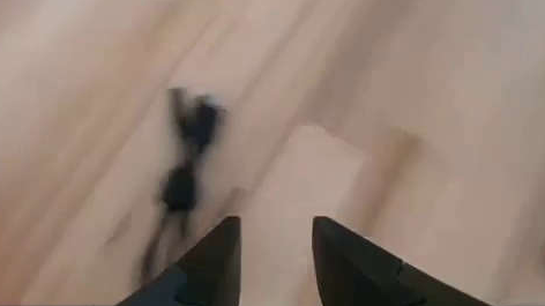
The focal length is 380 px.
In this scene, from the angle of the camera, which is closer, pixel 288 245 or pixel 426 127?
pixel 288 245

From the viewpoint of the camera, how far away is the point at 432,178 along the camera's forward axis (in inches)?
8.18

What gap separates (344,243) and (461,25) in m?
0.196

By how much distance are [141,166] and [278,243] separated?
0.265 feet

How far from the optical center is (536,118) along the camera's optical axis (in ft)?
0.734

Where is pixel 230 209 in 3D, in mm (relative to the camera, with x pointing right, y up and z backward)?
(-22, -29, -190)

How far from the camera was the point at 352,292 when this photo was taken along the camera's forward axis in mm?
77

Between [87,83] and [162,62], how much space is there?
0.136 feet

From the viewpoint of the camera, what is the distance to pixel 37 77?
0.193 metres

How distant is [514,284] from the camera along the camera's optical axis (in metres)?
0.201

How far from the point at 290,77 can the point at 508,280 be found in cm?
15.7

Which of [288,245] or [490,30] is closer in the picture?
[288,245]

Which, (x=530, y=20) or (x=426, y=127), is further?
(x=530, y=20)

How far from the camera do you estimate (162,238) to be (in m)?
0.182

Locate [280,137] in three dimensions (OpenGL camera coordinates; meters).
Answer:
(0.004, 0.008, -0.202)

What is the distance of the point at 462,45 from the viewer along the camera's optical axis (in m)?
0.228

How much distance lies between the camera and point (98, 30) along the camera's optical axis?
20.3 centimetres

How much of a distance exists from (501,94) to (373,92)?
0.248 ft

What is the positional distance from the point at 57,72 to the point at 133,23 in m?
0.049

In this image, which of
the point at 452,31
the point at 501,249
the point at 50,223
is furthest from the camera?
the point at 452,31

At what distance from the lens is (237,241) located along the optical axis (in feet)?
0.289

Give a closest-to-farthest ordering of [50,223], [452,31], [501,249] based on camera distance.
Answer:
[50,223] < [501,249] < [452,31]

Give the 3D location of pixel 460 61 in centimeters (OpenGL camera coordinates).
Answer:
(10.8, 5.2, -22.5)
